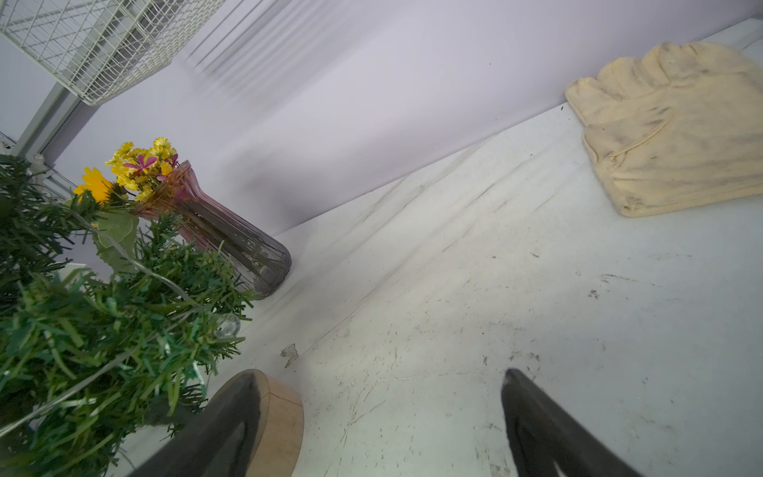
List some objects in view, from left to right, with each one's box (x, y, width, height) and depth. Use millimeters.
yellow flower: [74, 168, 39, 36]; 325 mm
pink glass vase: [135, 161, 156, 138]; 438 mm

